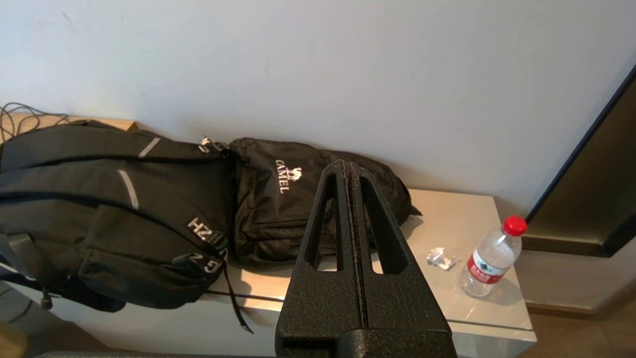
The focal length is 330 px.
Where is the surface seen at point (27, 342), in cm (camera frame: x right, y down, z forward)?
(-104.6, 58.8, 116.5)

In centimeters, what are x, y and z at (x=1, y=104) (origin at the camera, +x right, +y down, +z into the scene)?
(-84.5, -19.8, 87.3)

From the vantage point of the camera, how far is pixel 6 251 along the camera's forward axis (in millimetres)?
486

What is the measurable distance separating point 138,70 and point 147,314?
58.2cm

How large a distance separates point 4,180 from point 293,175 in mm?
502

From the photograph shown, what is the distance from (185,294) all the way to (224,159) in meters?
0.315

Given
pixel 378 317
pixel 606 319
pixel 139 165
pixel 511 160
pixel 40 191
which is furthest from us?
pixel 606 319

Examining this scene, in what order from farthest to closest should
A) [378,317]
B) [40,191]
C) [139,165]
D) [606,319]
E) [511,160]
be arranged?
[606,319]
[511,160]
[139,165]
[40,191]
[378,317]

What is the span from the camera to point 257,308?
66.3 centimetres

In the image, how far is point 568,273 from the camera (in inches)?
40.89

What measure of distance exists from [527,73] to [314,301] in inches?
27.82

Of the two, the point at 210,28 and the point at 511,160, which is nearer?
the point at 210,28

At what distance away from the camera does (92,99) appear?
817 mm

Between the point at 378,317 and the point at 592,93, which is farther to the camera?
the point at 592,93

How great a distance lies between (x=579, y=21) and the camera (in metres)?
0.538

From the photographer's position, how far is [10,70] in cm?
78.8

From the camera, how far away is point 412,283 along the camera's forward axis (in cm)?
7.8

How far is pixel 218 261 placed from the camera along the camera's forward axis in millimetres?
574

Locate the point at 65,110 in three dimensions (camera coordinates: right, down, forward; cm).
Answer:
(-66.3, -18.0, 85.5)

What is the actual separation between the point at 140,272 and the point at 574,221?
1.079 meters

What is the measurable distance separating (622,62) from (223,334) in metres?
1.019

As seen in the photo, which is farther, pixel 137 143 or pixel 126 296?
pixel 137 143

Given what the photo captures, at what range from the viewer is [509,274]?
2.228 ft
